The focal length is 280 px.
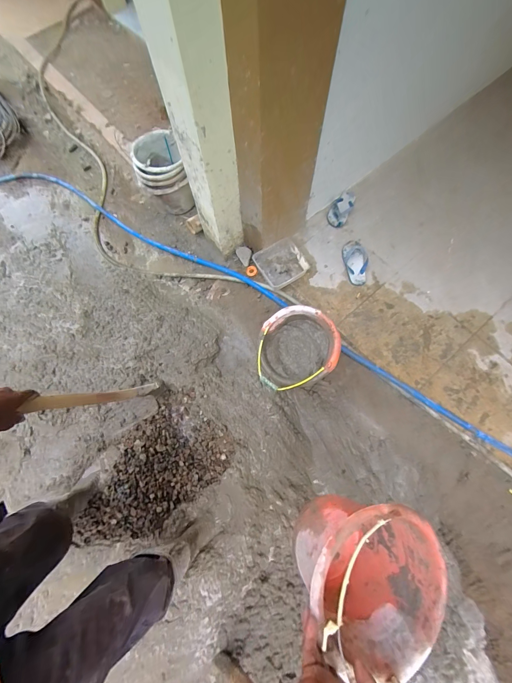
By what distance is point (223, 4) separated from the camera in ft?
1.922

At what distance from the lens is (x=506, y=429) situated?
109.9cm

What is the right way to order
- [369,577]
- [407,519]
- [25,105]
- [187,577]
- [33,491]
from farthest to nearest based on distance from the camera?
[25,105] → [33,491] → [187,577] → [369,577] → [407,519]

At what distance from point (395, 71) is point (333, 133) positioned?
283mm

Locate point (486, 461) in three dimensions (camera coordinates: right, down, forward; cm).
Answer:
(85.9, 44.2, 106.3)

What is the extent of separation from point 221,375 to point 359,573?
79.7 centimetres

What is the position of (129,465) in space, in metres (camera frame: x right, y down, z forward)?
(-0.463, 0.451, 1.035)

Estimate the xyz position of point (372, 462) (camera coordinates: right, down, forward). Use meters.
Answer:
(0.448, 0.460, 1.088)

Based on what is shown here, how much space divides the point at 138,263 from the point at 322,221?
1.000 m

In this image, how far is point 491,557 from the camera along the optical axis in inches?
38.30

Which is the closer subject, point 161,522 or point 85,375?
point 161,522

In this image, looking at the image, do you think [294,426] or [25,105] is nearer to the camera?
[294,426]

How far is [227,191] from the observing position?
1.056 m

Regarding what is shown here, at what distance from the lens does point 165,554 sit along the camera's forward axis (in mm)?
740

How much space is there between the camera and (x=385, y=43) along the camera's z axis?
0.851 m

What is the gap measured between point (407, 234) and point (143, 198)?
1469 mm

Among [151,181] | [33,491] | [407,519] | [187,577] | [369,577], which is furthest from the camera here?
[151,181]

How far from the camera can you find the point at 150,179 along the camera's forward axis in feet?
4.203

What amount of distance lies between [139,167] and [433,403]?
1.624 metres

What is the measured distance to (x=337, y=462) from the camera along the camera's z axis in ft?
3.629

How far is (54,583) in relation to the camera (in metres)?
0.973

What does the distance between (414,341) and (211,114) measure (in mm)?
1132

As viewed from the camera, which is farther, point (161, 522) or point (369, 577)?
point (161, 522)
